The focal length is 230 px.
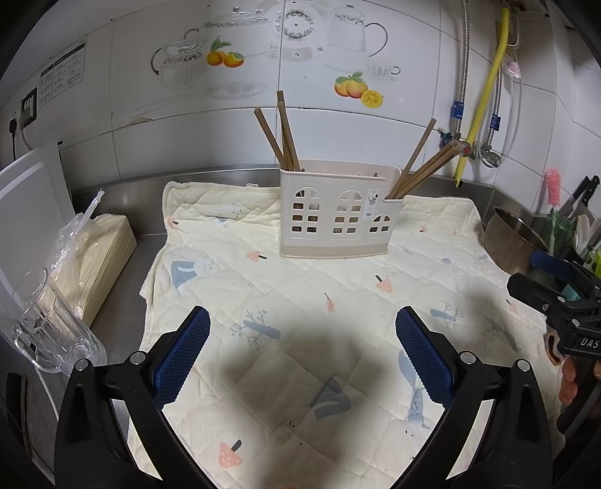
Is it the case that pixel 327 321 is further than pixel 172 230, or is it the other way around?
pixel 172 230

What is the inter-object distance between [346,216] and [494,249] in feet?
1.22

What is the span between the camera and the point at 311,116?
0.37 meters

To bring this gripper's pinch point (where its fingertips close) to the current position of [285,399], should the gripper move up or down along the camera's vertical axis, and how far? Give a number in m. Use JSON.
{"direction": "down", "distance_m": 0.119}

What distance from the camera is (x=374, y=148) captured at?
424mm

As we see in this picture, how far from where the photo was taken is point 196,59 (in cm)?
26.7

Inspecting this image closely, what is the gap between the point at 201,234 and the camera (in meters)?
0.38

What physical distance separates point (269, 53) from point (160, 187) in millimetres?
307

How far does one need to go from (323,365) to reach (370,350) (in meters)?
0.06

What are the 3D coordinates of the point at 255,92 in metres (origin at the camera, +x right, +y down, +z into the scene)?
(-0.081, -0.255, 0.328)

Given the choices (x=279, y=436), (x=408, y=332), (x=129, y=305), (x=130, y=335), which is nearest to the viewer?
(x=408, y=332)

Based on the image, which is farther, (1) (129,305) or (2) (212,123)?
(2) (212,123)

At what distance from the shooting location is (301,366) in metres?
0.22

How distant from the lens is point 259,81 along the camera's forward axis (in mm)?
318

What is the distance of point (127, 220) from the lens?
346 mm

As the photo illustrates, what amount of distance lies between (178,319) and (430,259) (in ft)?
1.40

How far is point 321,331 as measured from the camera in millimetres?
263

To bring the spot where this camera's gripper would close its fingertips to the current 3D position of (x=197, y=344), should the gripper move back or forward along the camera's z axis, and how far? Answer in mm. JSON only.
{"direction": "back", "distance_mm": 39}

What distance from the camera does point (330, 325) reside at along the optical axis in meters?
0.27

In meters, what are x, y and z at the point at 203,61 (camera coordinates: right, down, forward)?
(-0.168, -0.305, 0.273)

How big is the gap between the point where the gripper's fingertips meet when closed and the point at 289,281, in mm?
200

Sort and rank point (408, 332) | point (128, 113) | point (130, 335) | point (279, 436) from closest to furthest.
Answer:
1. point (408, 332)
2. point (279, 436)
3. point (130, 335)
4. point (128, 113)

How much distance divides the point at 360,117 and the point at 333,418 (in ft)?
1.52

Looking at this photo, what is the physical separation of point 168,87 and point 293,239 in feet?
1.15

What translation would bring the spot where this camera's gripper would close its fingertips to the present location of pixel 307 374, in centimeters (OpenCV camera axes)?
(0.5, 10.2, 8.5)

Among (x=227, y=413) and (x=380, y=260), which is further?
(x=380, y=260)

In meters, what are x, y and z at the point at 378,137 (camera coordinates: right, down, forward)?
(0.151, -0.212, 0.412)
